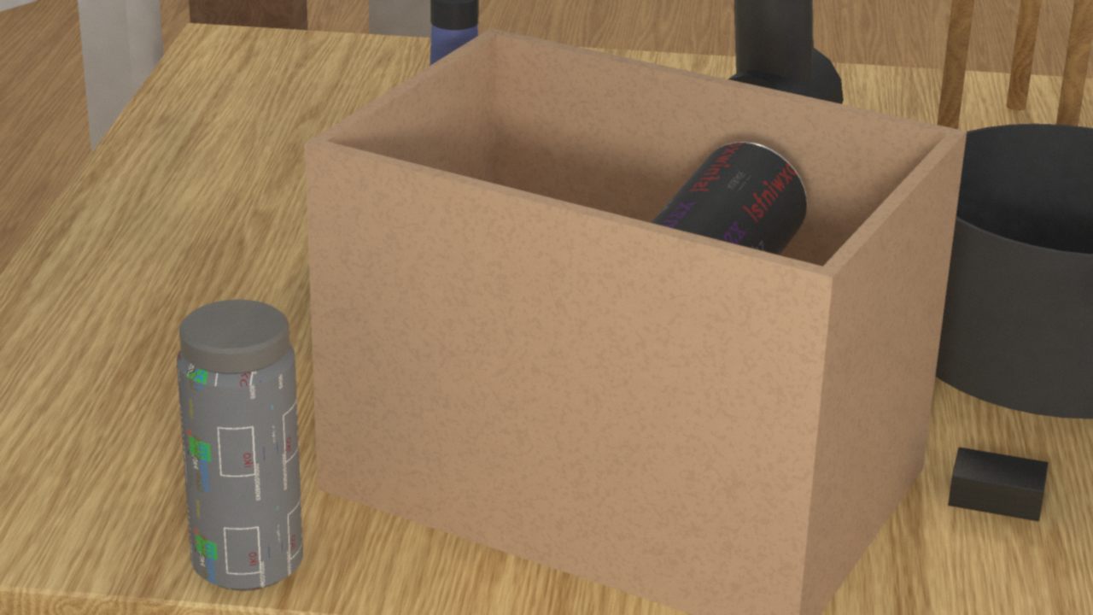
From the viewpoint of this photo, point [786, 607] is 1075 millimetres away.
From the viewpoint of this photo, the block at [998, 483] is 1189 millimetres away.
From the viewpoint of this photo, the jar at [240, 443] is 1067 millimetres away.
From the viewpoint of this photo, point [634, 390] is 1064 millimetres away.
